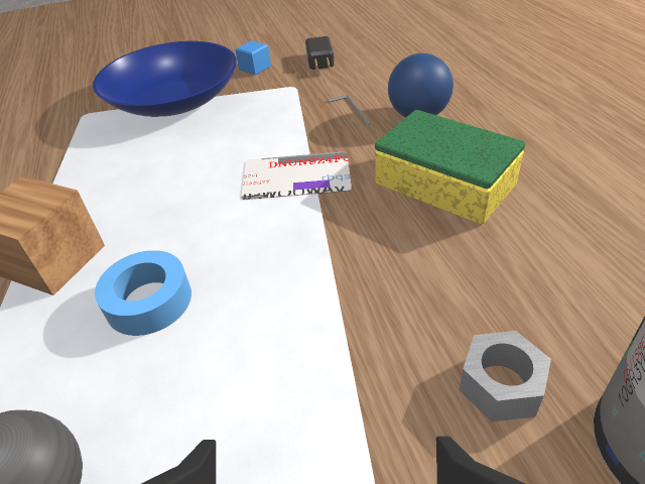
Q1. What 3D move, in the hand's own frame, puts the fingertips on the spot at x=545, y=137? Report lengths in millimetres. Tell me briefly.
A1. Head 186 mm right, 160 mm up and 291 mm forward.

Q2. Distance the end effector must still advance to come level with the block at x=44, y=234? Report lengths in millimetres. Tell me briefly.
A2. 183 mm or so.

Q3. Along the gripper's pointing direction, would the roll of tape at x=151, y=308 lie beyond a 120 mm advance?
A3. yep

